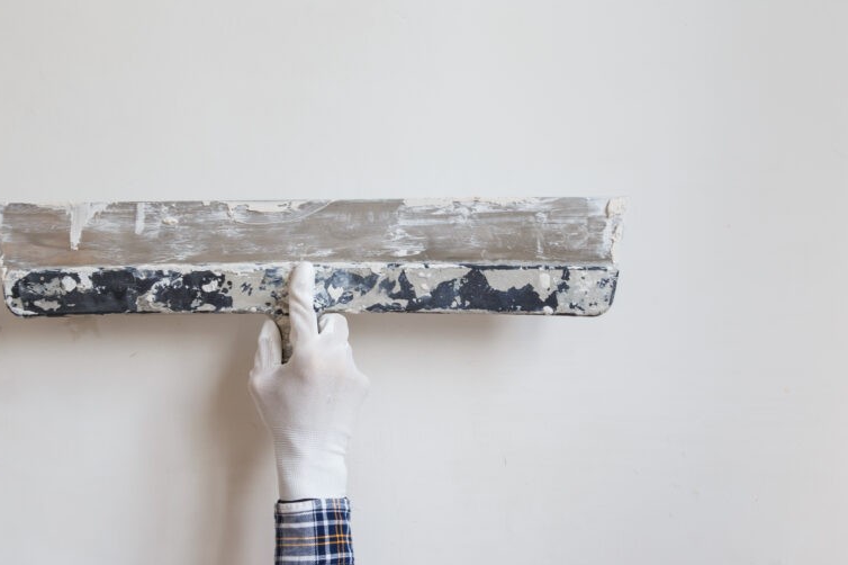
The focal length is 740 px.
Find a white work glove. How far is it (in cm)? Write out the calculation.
Location: (307, 394)
Edge pixels: (300, 262), (314, 498)
Apparent size = √((314 − 300)² + (498 − 262)²) = 236 px
Physical size ≈ 22.4 cm
Depth = focal length × physical size ÷ apparent size = 740 × 22.4 ÷ 236 = 70.2 cm
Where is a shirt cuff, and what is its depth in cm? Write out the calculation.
Location: (313, 534)
Edge pixels: (274, 539), (350, 529)
Apparent size = √((350 − 274)² + (539 − 529)²) = 77 px
Physical size ≈ 7.0 cm
Depth = focal length × physical size ÷ apparent size = 740 × 7.0 ÷ 77 = 67.3 cm
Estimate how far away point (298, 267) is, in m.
0.698
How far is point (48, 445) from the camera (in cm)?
79.0
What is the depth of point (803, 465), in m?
0.794
